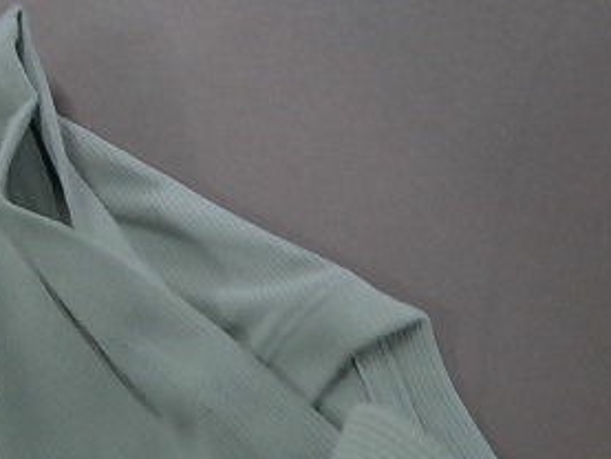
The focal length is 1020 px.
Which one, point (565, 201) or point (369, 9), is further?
point (369, 9)

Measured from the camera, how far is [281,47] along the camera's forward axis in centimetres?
34.7

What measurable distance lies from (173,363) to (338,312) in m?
0.06

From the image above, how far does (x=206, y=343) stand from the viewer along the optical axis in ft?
1.06

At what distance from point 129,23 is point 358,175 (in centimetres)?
10.0

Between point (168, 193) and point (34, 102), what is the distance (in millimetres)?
59

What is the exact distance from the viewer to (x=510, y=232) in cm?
32.1

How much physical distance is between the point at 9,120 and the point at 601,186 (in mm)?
198

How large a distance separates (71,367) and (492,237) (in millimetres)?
141

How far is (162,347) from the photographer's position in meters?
0.33

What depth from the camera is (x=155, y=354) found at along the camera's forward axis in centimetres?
32.5

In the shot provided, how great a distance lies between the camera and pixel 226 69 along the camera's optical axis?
34.8cm

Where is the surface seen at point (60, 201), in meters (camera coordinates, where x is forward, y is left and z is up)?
(0.341, 0.083, 0.009)

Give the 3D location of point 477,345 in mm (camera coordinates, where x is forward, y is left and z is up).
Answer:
(314, -52, -35)

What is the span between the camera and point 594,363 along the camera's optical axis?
0.31m

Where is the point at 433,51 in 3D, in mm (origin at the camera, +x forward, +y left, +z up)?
(339, -42, 59)

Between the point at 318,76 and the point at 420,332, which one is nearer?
the point at 420,332

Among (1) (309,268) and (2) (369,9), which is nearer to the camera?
(1) (309,268)

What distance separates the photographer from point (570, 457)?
302mm

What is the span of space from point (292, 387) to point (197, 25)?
0.427 feet

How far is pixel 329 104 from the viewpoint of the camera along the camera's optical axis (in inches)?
13.38
